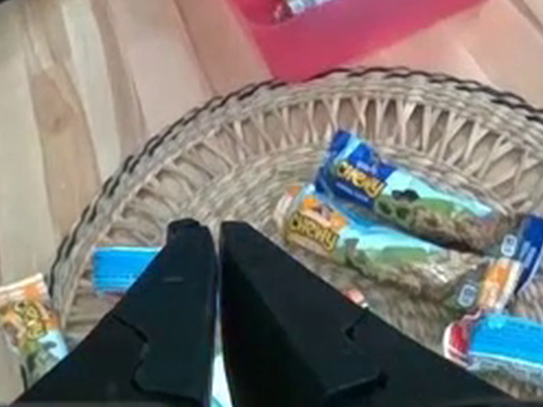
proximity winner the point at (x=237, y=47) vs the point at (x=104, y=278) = the point at (x=104, y=278)
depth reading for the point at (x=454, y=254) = 38.9 cm
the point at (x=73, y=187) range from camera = 50.7 cm
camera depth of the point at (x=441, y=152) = 44.9 cm
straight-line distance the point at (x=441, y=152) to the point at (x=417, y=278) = 9.4 cm
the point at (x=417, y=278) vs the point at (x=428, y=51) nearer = the point at (x=417, y=278)
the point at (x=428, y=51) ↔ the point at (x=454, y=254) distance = 16.7 cm
